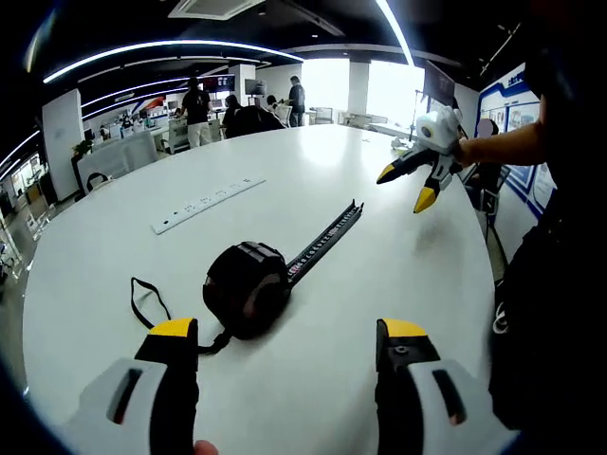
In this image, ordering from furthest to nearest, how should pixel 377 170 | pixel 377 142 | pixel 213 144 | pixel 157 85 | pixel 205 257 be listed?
pixel 157 85 > pixel 377 142 > pixel 213 144 > pixel 377 170 > pixel 205 257

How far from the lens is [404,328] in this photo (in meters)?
0.09

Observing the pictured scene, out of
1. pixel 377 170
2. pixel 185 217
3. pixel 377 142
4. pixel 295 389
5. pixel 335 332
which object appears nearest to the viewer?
pixel 295 389

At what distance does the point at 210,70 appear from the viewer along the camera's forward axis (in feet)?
15.28

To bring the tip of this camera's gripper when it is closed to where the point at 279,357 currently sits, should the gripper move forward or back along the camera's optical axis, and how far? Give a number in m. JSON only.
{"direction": "forward", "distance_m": 0.049}

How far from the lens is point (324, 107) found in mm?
4755

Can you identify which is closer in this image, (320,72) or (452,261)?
(452,261)

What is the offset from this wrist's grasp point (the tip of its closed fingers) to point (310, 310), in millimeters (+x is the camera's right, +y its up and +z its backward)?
(11, -32, -96)

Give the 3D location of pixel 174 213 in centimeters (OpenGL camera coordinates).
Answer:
(-25.3, 3.3, -35.5)

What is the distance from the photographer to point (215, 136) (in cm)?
261.4

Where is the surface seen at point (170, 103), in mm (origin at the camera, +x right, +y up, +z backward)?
(-3767, 3730, -4119)

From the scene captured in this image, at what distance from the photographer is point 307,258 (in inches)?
10.64

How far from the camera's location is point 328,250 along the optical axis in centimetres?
29.5

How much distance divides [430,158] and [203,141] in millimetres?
2942

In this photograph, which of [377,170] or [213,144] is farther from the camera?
[213,144]

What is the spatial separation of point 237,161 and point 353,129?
136.6 centimetres

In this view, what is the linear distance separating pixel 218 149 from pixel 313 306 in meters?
0.82

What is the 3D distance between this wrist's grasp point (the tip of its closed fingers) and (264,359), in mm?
88

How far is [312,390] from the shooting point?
5.43 inches

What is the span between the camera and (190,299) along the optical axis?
208 millimetres

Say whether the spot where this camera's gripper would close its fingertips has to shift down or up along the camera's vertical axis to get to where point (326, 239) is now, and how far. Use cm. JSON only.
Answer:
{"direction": "up", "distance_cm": 4.4}

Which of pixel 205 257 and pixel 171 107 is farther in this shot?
pixel 171 107

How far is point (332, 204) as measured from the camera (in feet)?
1.34

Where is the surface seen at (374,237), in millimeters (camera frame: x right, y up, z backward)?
(130, -13, -324)

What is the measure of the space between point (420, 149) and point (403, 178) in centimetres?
30.8

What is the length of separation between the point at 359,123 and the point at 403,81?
1.88 metres

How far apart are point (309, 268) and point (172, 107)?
6469 mm
